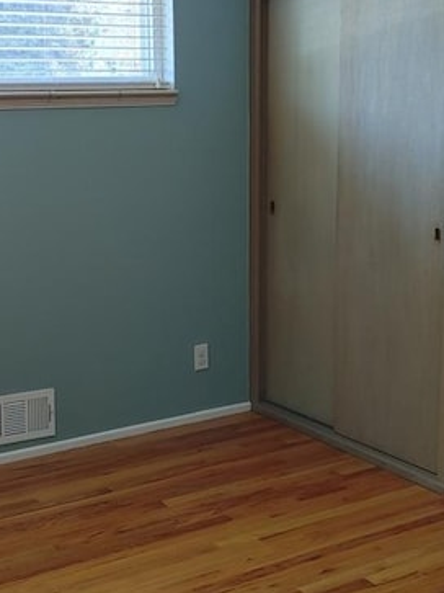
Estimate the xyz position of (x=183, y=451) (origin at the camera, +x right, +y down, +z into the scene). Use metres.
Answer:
(-0.16, 0.65, 4.31)

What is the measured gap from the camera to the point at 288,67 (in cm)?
437

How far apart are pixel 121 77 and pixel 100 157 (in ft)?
1.14

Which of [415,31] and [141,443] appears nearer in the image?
[415,31]

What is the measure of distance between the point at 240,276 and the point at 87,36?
1.28 metres

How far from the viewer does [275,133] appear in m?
4.50

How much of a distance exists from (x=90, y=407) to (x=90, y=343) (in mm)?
279

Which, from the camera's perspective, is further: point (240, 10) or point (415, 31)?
point (240, 10)

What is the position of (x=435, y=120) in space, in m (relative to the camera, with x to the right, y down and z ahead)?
(0.77, -0.64, 3.70)

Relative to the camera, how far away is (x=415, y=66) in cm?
375

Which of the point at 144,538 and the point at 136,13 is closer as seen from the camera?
the point at 144,538

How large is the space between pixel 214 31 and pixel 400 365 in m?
1.63

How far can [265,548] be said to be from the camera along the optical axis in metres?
3.44

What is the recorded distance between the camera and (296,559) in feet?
11.0

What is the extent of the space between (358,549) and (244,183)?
71.8 inches

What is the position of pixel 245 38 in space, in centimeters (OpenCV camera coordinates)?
(10, -113, 449)

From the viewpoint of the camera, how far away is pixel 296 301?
4528mm

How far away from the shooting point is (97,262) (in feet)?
13.9

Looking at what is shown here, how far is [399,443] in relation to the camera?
4.06m

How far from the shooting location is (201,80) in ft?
14.4

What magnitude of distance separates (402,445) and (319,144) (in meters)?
1.27
